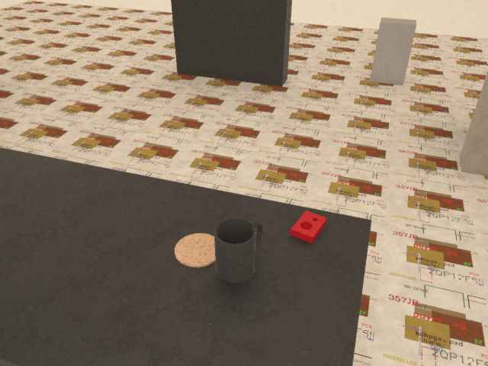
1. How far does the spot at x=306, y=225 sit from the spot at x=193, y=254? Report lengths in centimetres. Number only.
24
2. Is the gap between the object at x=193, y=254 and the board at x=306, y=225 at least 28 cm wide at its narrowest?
no
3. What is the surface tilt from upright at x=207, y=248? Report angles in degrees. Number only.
90
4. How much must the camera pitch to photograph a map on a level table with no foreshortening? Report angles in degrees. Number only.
56
